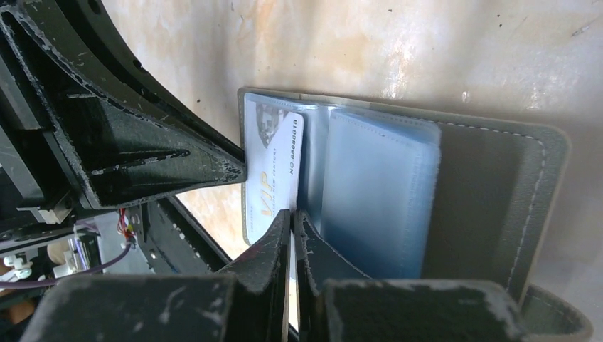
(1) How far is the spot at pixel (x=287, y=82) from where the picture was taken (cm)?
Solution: 16
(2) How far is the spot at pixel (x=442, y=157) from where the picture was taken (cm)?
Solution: 10
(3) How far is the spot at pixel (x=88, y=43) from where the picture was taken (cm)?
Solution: 14
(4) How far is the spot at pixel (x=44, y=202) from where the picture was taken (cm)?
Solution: 14
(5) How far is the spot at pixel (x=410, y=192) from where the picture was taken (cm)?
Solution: 9
